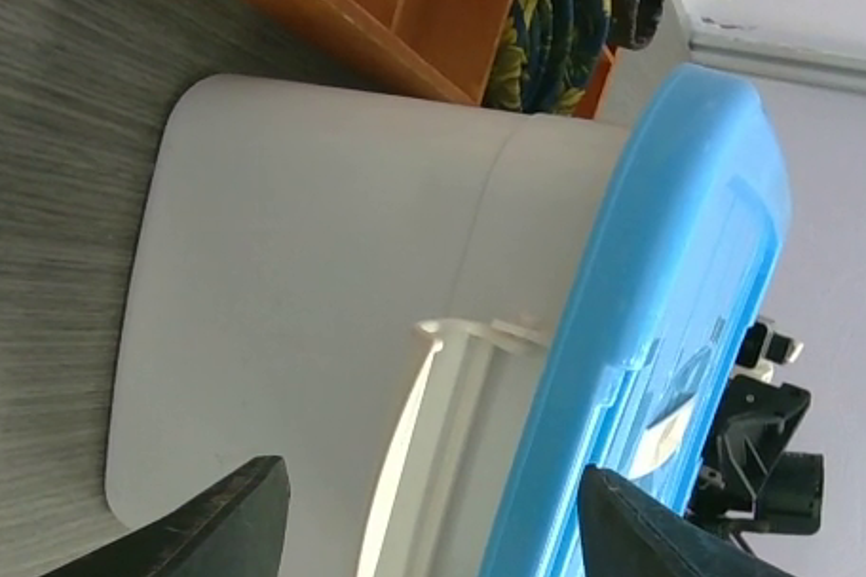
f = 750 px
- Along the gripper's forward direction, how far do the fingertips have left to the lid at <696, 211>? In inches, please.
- About 2.0 inches.
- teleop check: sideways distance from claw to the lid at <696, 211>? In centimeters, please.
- Probably 5.7 centimeters right.
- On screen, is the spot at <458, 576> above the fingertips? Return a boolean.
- False.
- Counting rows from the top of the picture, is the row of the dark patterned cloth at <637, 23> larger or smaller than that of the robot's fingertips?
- The row number is smaller for the dark patterned cloth at <637, 23>.
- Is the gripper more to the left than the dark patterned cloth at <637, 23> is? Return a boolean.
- True
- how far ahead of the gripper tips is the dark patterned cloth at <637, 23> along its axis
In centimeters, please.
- Around 36.9 centimeters forward.
